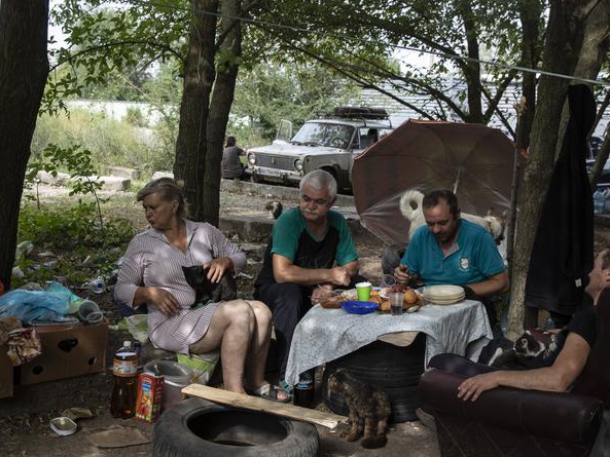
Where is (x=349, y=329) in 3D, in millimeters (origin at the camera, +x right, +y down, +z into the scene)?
(249, 569, 4120)

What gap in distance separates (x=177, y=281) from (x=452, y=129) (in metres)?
3.63

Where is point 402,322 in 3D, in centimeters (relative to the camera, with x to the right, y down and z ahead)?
(55, 53, 412)

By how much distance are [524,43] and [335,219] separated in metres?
6.30

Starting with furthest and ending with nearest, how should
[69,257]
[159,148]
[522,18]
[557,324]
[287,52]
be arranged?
1. [159,148]
2. [287,52]
3. [522,18]
4. [69,257]
5. [557,324]

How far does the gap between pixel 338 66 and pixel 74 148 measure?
5.06 meters

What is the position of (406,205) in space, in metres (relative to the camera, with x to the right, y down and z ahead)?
(1.00, -0.22, 7.19)

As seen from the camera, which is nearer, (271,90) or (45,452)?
(45,452)

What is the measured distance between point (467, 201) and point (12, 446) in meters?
5.02

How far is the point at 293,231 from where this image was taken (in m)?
4.78

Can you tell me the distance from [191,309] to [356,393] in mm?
1111

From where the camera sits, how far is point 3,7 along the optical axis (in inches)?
186

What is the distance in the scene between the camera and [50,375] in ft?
13.7

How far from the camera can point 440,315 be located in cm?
418

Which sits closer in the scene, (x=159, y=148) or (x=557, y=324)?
(x=557, y=324)

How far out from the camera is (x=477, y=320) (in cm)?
447

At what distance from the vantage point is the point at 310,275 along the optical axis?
4699 millimetres

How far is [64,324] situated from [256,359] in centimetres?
117

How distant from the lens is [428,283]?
15.9ft

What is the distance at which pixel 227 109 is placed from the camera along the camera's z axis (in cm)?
872

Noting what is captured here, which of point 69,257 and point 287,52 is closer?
point 69,257

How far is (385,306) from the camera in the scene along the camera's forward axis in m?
4.30

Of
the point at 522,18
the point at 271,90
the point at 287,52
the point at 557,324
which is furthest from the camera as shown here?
the point at 271,90
